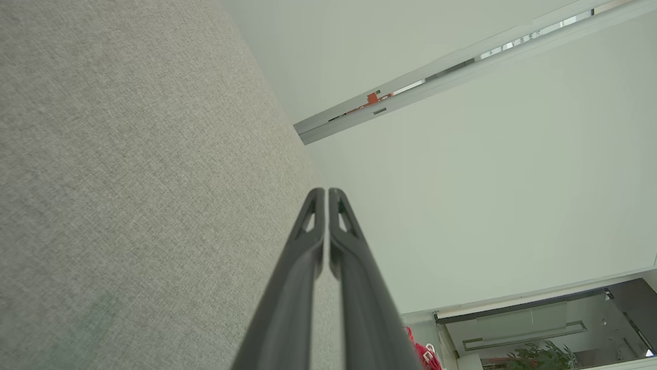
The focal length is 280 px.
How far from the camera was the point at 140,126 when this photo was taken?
18.2 cm

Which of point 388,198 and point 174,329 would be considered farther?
point 388,198

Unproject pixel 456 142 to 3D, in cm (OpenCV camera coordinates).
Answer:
(35.6, -12.1, 77.6)

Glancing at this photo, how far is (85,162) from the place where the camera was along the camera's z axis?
0.145m

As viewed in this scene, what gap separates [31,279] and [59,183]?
48 mm

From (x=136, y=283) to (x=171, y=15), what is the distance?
243mm

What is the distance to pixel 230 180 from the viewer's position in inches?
9.80

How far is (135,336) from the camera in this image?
14.5 centimetres

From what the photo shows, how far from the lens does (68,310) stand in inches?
4.80

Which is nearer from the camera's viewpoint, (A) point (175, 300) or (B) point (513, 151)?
(A) point (175, 300)

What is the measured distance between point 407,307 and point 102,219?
1.272 metres

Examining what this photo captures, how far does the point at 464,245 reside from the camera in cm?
98.5

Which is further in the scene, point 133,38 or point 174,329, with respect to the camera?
point 133,38

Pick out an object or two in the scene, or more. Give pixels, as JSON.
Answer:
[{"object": "green plant", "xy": [536, 359]}]

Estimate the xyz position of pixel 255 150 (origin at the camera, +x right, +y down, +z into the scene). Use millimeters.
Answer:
(-82, -39, 303)

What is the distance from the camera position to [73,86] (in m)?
0.149

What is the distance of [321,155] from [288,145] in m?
0.448

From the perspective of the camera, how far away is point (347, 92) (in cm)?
72.6
